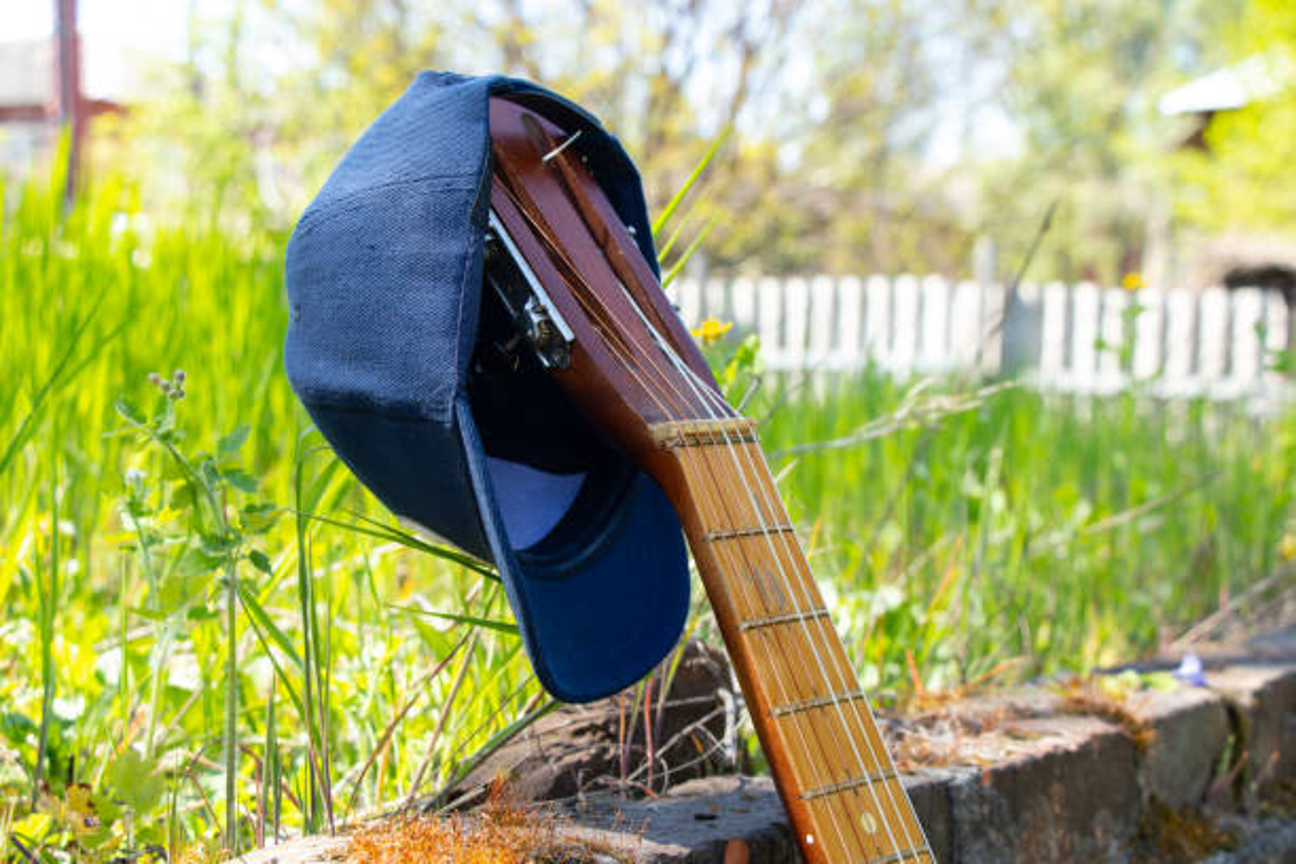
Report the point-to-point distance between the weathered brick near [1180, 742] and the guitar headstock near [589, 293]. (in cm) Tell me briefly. approx 68.9 cm
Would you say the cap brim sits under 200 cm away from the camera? Yes
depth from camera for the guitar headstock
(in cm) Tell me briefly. 81.3 cm or so.
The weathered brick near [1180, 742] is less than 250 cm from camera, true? Yes
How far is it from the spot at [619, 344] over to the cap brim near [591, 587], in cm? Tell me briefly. roughly 10.4 cm
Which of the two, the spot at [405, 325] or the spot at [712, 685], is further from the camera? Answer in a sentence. I'd go with the spot at [712, 685].
